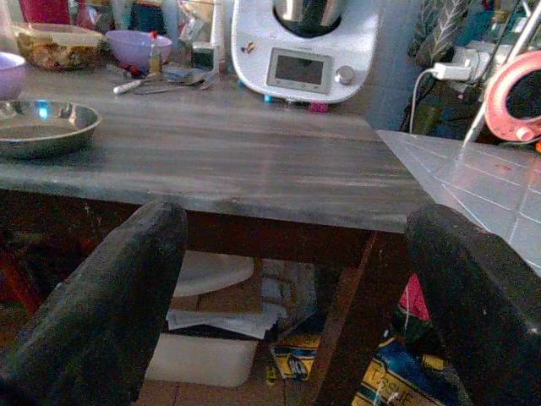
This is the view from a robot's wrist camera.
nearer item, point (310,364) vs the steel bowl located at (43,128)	The steel bowl located at (43,128).
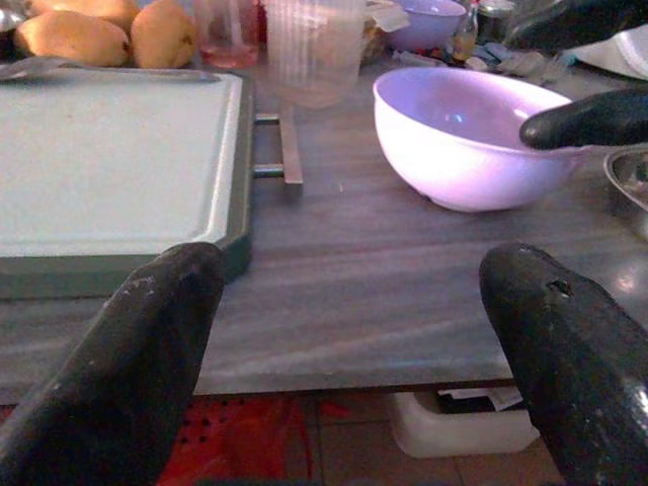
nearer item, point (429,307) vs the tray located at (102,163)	Point (429,307).
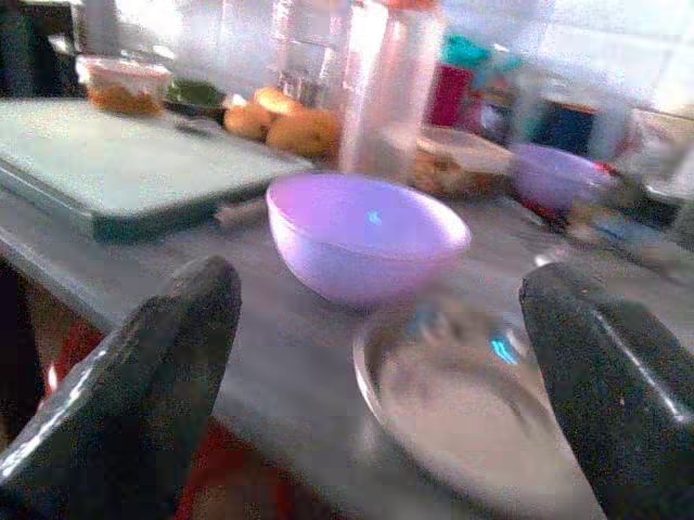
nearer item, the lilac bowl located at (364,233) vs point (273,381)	Point (273,381).
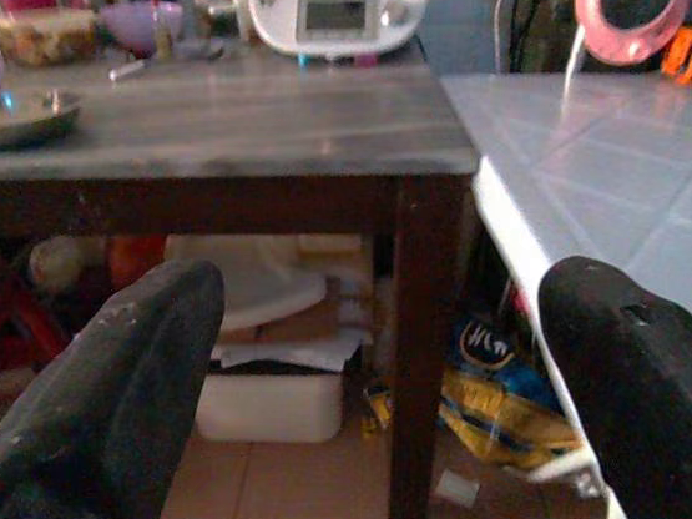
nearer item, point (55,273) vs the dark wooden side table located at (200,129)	The dark wooden side table located at (200,129).
